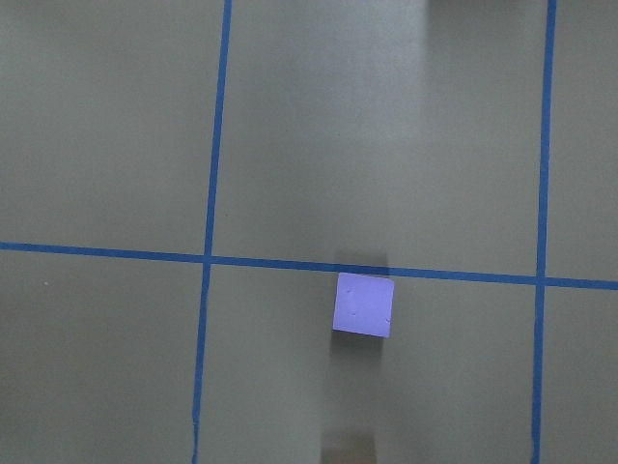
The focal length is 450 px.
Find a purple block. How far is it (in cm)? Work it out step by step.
Location: (363, 304)
Edge pixels: (360, 333), (367, 276)
Apparent size = sqrt((367 - 360)^2 + (333 - 276)^2) = 57 px
Physical size ≈ 6.1 cm
Depth = focal length * physical size / apparent size = 450 * 6.1 / 57 = 48.2 cm
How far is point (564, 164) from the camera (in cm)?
52.3
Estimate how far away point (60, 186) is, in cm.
58.0
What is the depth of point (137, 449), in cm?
55.0
